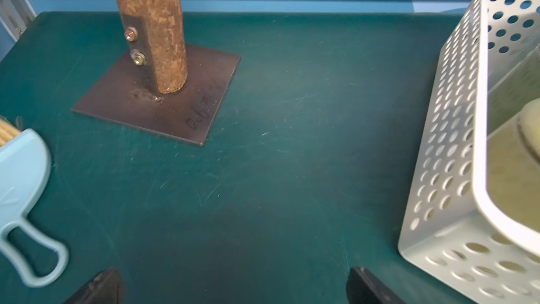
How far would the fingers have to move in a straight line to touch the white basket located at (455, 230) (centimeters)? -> Roughly 11.9 centimeters.
